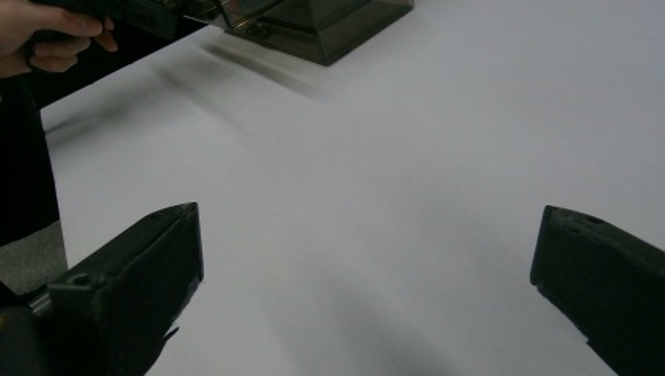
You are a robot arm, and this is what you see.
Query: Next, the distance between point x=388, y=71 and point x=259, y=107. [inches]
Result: 4.7 in.
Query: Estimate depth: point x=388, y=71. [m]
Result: 0.295 m.
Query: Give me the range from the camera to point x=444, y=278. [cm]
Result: 16.2 cm.
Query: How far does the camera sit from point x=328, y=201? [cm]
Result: 21.4 cm.
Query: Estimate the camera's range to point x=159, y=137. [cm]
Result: 32.8 cm.
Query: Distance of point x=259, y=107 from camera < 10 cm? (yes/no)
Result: No.
